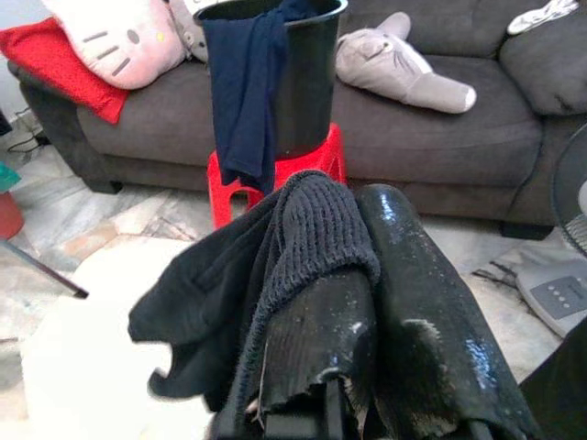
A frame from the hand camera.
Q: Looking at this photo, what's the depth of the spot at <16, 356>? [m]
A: 0.95 m
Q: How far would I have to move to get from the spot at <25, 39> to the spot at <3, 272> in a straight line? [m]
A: 0.70 m
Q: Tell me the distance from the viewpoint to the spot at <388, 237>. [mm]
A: 67 mm
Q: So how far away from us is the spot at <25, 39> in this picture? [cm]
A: 104 cm
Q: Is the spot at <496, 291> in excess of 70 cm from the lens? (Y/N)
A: Y
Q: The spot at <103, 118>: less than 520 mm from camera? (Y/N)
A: N
